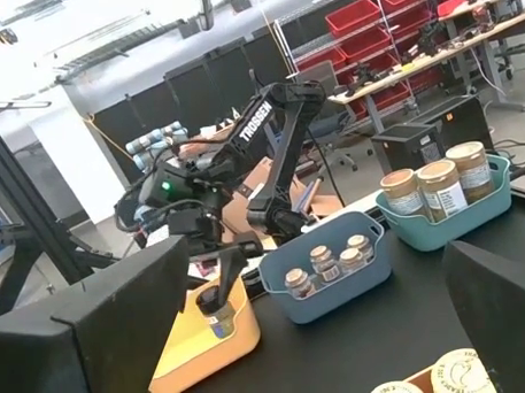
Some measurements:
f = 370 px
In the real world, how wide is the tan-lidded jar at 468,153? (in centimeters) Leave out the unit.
4.6

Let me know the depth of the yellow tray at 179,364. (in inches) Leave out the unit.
21.0

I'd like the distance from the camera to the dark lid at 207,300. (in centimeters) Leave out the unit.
54.7

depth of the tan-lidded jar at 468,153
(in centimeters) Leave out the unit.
59.9

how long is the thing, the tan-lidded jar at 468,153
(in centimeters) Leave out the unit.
9.4

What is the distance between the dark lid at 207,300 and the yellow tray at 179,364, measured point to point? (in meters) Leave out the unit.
0.098

